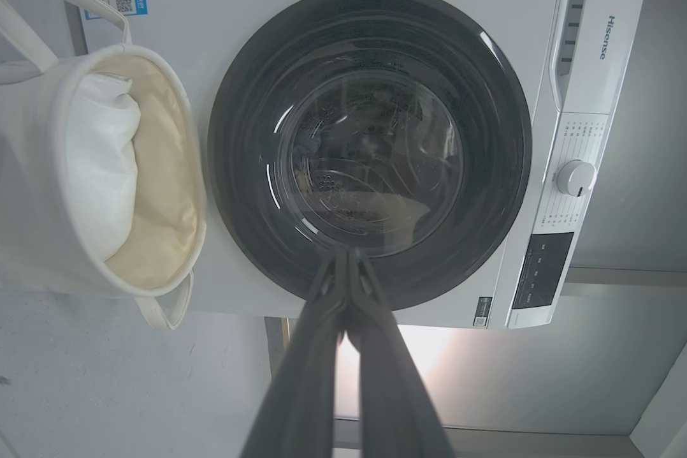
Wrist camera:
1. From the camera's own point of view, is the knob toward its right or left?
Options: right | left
right
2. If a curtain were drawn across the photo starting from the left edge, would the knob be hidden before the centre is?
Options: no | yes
no
